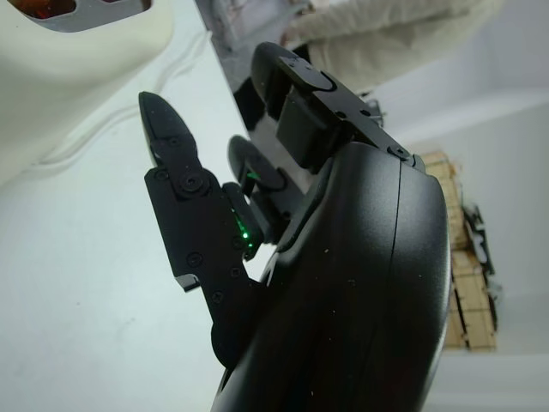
the point at 424,99 depth estimate (m):
2.8
the point at 495,397 depth estimate (m):
2.2
camera-to-point at 484,100 distance (m):
2.6
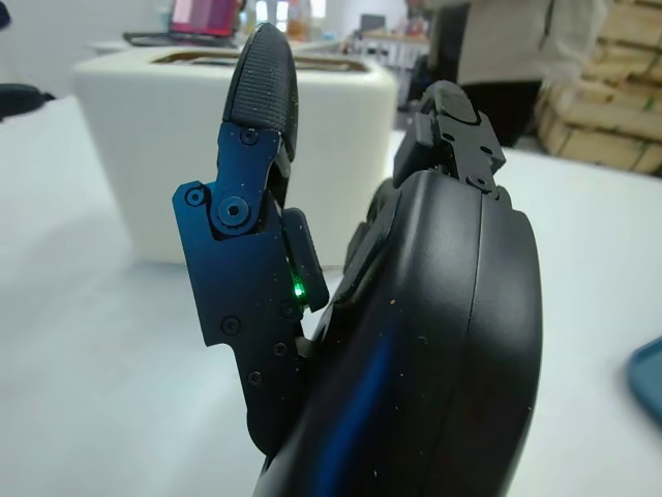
the point at 212,352 depth estimate (m):
0.2
the point at 374,112 depth estimate (m):
0.2
camera-to-point at 158,157 distance (m):
0.2
